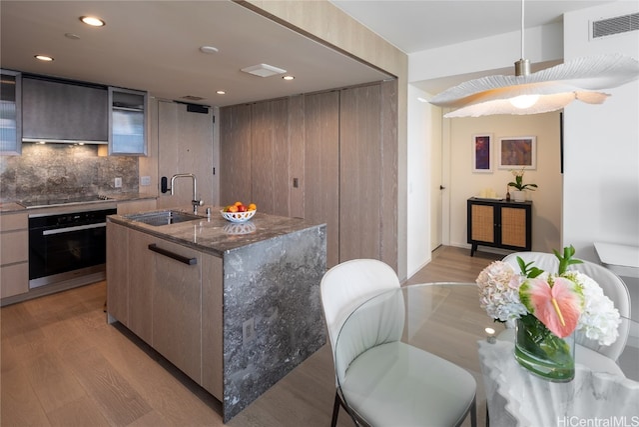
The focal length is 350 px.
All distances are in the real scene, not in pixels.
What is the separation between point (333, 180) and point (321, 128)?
0.70 metres

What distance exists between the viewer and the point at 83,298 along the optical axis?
355cm

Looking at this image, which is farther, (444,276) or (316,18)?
(444,276)

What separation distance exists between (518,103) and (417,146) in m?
2.86

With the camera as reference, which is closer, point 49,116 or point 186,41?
point 186,41

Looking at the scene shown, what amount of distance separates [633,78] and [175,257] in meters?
2.24

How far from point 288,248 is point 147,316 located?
1.16 metres

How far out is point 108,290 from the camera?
9.69 feet

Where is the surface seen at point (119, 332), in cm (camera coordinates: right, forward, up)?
(-164, 284, -98)

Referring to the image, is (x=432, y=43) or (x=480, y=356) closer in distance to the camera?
(x=480, y=356)

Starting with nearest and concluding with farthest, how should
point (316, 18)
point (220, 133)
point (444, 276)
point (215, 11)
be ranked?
point (215, 11) < point (316, 18) < point (444, 276) < point (220, 133)

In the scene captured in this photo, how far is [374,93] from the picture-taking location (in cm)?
400

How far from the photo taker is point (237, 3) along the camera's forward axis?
204 centimetres

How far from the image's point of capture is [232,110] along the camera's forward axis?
224 inches

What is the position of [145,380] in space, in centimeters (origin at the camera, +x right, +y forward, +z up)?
(-112, 222, -107)

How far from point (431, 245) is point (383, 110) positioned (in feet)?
7.93

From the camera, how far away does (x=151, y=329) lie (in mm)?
2434

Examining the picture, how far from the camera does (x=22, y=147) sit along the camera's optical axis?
373 centimetres

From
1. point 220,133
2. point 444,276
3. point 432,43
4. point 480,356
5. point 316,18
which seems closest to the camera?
point 480,356

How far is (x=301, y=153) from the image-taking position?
475 cm

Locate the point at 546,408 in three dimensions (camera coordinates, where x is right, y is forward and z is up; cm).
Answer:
(72, 110, -62)

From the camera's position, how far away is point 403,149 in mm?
3951

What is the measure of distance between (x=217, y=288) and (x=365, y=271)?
811 mm
